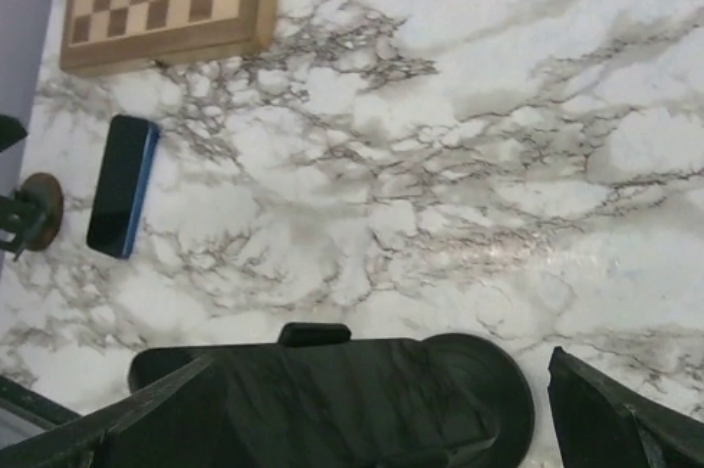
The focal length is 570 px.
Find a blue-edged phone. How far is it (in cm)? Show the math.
Pixel: (128, 145)
Opposite edges: (105, 253), (137, 118)
Span in pixels = sqrt((137 - 105)**2 + (253 - 118)**2) = 139 px
True span ~ 14.5 cm
Depth = focal length * true span / span in pixels = 570 * 14.5 / 139 = 59.5 cm
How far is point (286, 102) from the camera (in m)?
0.499
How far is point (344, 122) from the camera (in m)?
0.469
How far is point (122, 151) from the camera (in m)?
0.585
